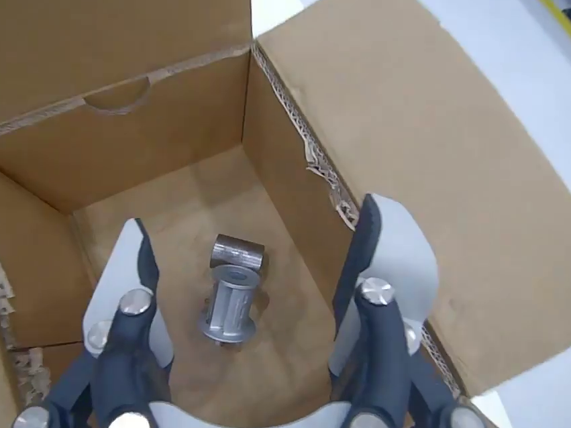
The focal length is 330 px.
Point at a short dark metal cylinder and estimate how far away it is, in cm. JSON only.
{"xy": [237, 252], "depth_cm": 31.6}
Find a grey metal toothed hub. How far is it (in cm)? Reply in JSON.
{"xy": [229, 311], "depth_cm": 27.5}
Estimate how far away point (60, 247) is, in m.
0.301
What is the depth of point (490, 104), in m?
0.218
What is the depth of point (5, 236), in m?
0.220
